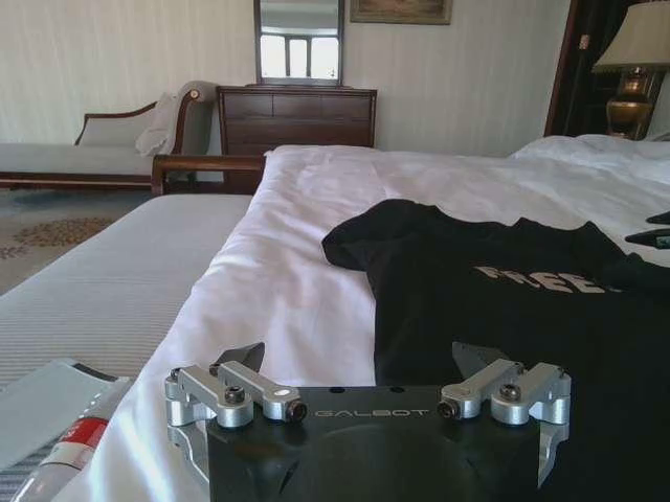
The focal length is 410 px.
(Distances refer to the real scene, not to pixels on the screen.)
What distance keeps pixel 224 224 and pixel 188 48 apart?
2.646 meters

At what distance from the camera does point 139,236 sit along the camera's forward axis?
114.4 centimetres

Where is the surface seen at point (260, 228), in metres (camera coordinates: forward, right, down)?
(0.680, -0.128, -0.046)

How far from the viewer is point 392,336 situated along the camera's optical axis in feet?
1.199

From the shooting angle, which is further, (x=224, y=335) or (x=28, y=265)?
(x=28, y=265)

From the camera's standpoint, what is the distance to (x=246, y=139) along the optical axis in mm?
3062

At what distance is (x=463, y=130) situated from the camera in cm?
358.3

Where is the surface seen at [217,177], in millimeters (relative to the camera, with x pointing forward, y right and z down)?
(3434, -1004, -661)

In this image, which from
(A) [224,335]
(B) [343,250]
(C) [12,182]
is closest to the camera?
(A) [224,335]

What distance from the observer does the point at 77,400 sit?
1.723 ft

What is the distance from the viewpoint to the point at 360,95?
2.994m

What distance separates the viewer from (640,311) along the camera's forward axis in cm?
43.5

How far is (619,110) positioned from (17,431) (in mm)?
2892

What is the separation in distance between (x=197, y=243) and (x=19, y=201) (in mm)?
2890

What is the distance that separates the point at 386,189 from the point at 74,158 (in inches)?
111.61

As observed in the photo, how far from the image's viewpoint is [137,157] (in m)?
2.928

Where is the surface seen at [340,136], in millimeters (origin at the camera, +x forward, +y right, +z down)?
(3081, 22, -898)

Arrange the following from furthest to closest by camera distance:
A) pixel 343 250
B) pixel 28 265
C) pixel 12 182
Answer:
pixel 12 182 → pixel 28 265 → pixel 343 250

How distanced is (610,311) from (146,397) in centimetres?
45.3

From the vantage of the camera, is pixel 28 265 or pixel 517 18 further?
pixel 517 18

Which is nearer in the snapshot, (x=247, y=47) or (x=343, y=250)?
(x=343, y=250)

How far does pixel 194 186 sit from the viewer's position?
11.503 feet

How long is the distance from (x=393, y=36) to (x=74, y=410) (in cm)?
349.5
